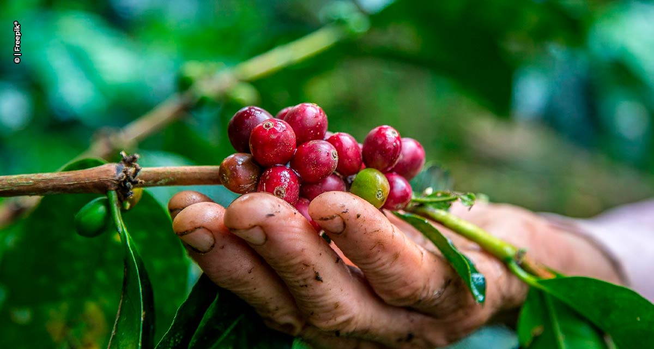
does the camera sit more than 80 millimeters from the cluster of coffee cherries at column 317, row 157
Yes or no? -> yes
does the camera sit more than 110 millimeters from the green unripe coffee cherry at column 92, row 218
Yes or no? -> yes
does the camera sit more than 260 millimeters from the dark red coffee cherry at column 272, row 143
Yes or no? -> no
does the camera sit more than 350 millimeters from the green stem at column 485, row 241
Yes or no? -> no
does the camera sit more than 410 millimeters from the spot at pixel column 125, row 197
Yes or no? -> no
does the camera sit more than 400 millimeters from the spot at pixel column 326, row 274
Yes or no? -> no
